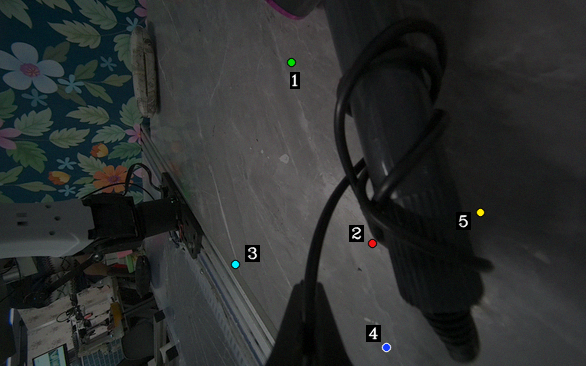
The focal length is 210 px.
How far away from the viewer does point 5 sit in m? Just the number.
0.108
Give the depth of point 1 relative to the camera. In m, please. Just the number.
0.182
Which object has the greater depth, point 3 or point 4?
point 3
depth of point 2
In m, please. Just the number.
0.151
